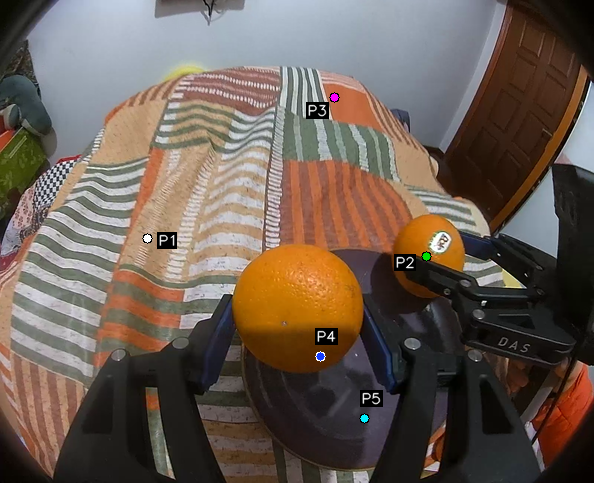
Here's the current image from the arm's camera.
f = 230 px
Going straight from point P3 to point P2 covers 429 mm.
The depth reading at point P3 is 423 mm.
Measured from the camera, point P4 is 91 mm away.
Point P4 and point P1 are 186 mm apart.
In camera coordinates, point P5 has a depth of 128 mm.
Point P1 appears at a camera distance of 183 mm.
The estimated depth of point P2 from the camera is 140 mm.
